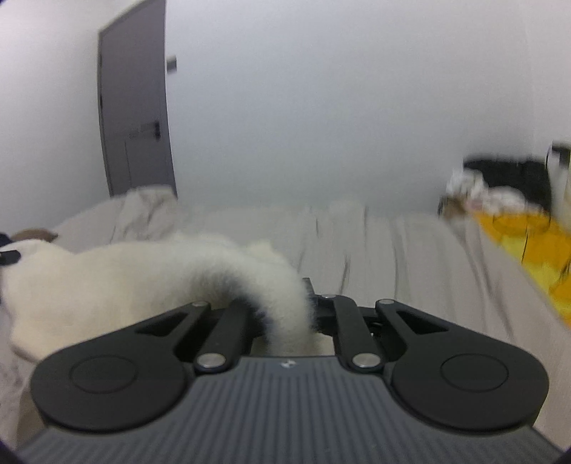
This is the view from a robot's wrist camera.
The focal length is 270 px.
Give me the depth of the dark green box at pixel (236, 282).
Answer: I don't see the dark green box anywhere in the frame.
How far away does the grey door sit from the point where this was shot?
Answer: 155.2cm.
Where in the image can you see a wrinkled pale grey cover?
Answer: (393, 250)
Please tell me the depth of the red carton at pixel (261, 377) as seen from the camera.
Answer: There isn't a red carton in this view.
